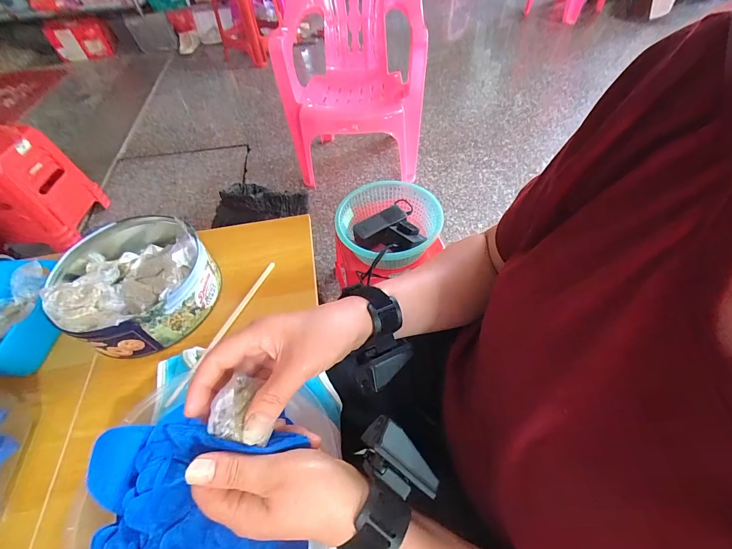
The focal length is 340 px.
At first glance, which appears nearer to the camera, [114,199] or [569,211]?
[569,211]

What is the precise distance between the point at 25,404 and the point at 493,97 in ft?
6.126

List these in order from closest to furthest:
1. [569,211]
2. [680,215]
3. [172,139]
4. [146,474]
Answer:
1. [680,215]
2. [569,211]
3. [146,474]
4. [172,139]

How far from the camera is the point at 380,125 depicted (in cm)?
110.9

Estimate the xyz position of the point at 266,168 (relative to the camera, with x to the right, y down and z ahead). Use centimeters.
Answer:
(-41.2, -44.1, 139.5)

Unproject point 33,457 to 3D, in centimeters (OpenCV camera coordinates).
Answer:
(-36.5, 20.1, 36.9)

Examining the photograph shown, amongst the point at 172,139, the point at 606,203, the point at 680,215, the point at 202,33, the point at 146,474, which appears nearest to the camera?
the point at 680,215

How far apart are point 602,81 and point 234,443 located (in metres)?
2.174

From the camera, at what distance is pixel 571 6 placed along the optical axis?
1.871 metres

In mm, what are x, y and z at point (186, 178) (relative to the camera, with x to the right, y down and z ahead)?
(-731, -390, 1366)

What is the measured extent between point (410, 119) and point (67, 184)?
3.842 feet

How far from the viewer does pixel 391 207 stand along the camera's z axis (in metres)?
0.817

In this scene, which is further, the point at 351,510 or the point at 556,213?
the point at 556,213

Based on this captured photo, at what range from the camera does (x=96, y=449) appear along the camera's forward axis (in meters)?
0.323

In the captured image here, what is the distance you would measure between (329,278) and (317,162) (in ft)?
1.844

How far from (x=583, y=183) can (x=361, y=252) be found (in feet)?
1.622

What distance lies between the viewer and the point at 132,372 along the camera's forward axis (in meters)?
0.417

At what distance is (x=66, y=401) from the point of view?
0.402 meters

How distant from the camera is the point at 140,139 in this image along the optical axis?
1.477m

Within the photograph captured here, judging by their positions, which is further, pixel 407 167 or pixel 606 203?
pixel 407 167

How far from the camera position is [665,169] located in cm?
18.9

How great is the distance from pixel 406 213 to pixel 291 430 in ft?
2.077

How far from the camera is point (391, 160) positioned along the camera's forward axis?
1385mm
